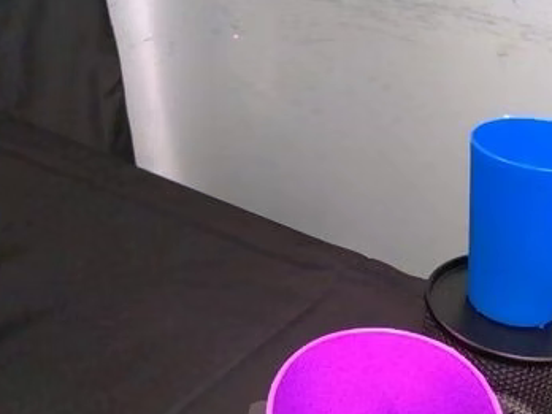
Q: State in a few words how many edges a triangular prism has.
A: Nine edges.
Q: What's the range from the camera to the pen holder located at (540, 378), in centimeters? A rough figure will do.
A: 26 centimetres.
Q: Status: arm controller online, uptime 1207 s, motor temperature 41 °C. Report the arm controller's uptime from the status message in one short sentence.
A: The arm controller's uptime is 1207 s.
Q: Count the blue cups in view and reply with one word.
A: One
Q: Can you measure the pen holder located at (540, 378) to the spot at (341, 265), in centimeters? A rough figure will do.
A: 24 centimetres.
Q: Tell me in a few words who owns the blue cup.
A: Can't tell from the photo.
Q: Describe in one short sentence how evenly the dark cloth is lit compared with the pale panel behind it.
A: The cloth looks dim, while the pale panel is brighter with a soft sheen on its left side.
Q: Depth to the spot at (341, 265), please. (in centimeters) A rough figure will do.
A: 49 centimetres.
